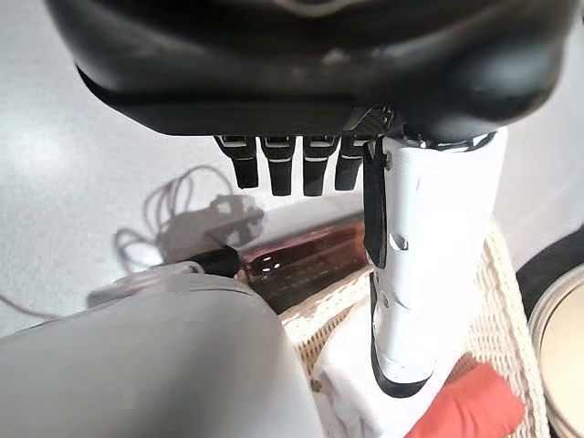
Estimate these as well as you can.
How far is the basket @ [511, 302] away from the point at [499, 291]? 0.7 inches
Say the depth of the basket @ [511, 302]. 13.4 inches
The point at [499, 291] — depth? 13.5 inches
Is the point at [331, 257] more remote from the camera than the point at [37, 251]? no
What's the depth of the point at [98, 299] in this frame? 20.7 inches
